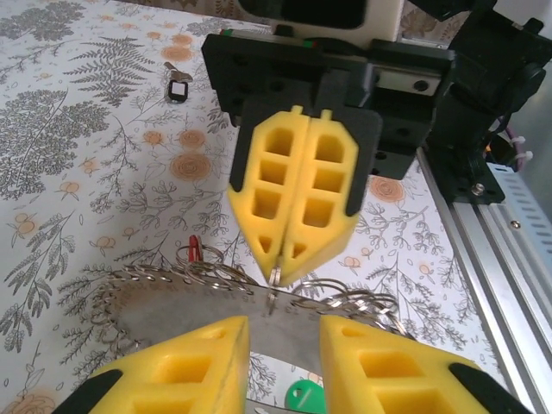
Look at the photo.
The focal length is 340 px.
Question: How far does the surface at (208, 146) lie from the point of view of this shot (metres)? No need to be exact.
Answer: 0.35 metres

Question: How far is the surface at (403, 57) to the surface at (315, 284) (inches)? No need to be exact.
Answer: 7 inches

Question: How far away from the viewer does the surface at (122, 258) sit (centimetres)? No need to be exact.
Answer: 26 centimetres

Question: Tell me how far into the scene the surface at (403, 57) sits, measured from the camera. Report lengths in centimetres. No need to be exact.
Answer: 13 centimetres

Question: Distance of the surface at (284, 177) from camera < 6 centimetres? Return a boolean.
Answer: false

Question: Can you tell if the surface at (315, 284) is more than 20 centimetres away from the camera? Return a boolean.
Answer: true

